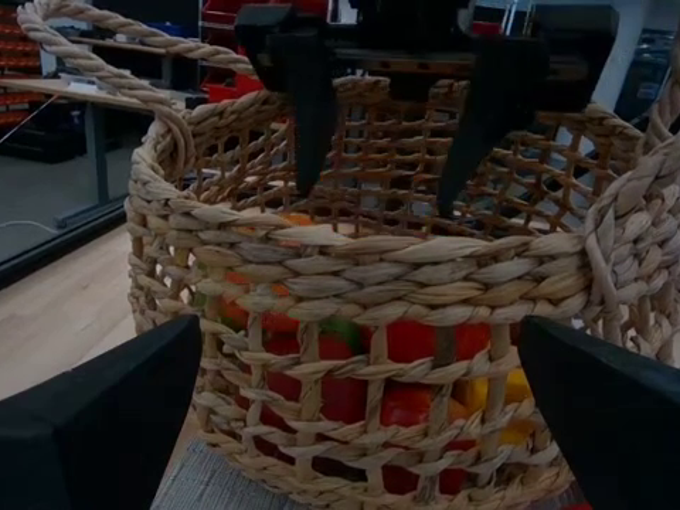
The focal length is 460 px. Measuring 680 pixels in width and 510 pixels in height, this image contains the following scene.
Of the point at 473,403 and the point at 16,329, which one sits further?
the point at 16,329

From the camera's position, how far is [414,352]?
16.9 cm

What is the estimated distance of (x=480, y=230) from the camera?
14.76 inches

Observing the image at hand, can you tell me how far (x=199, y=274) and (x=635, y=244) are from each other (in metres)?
0.163

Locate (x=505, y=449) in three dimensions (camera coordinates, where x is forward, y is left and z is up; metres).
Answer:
(0.182, -0.066, -0.077)

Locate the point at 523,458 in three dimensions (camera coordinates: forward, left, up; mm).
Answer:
(187, -75, -83)

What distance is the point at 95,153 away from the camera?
3.170m

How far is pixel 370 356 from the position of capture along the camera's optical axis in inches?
6.47

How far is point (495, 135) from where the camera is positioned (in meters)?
0.224

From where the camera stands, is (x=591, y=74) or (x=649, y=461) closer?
(x=649, y=461)

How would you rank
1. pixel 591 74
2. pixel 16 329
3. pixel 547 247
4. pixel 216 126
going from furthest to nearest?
pixel 16 329 > pixel 216 126 > pixel 591 74 > pixel 547 247

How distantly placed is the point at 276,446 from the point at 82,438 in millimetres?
153

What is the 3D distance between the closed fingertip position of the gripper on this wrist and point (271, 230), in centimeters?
6.3

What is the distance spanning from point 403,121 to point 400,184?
0.051 meters

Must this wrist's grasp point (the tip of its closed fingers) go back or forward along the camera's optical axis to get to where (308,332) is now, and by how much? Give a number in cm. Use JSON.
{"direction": "forward", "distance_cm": 5.7}

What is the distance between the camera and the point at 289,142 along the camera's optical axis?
36.1 cm

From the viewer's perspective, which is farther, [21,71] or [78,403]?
[21,71]

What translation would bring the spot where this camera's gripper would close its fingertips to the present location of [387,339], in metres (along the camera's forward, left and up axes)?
(0.052, -0.010, -0.009)

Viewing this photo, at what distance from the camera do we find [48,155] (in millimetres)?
4126

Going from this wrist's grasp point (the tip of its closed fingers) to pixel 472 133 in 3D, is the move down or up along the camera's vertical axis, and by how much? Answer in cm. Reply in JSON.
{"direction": "up", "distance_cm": 7.7}

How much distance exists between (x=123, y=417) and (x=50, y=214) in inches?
142.22

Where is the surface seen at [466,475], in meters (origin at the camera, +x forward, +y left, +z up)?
(0.191, -0.053, -0.092)

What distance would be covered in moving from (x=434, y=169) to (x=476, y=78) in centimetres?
16.2

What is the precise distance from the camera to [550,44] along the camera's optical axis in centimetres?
20.9

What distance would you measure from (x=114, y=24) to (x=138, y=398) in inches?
10.66

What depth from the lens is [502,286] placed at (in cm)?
15.2

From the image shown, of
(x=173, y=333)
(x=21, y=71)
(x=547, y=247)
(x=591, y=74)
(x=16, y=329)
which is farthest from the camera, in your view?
(x=21, y=71)
